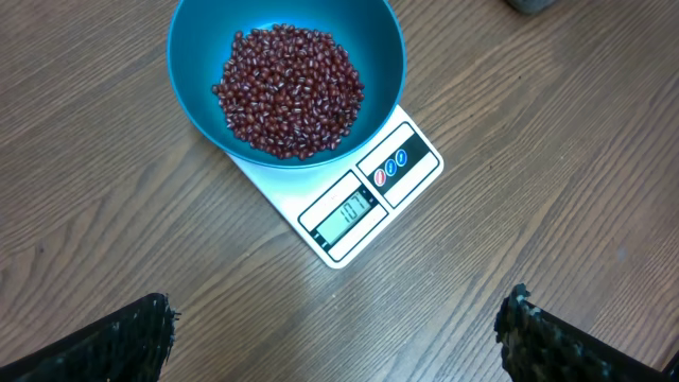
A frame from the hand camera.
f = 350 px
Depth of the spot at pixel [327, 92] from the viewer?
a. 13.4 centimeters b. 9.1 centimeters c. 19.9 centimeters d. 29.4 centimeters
d
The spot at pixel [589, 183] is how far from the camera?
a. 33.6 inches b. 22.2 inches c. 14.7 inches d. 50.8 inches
c
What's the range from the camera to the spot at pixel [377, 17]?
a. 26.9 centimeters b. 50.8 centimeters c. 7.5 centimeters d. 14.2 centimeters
a
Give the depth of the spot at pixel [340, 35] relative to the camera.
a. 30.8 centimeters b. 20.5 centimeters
a
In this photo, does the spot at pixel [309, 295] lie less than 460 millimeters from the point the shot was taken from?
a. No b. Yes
b
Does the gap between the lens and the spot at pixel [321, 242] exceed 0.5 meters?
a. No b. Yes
a
